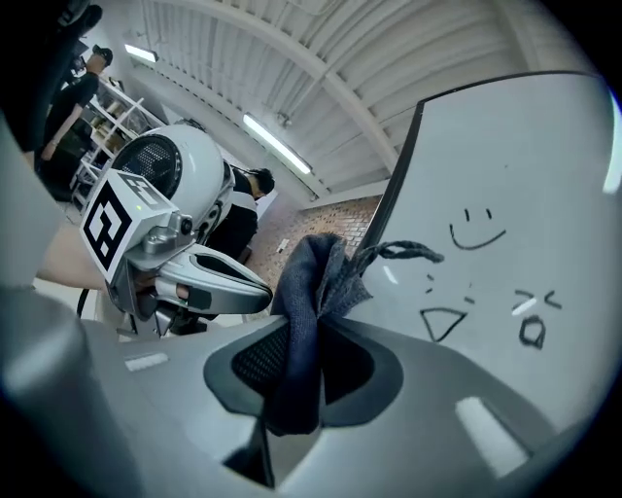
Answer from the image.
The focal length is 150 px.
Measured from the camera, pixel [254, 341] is 6.2cm away.
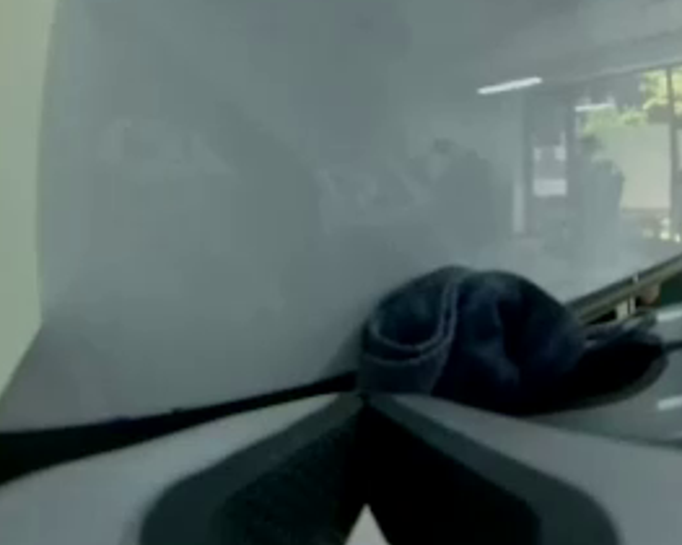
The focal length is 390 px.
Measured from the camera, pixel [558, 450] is 7.6cm away.
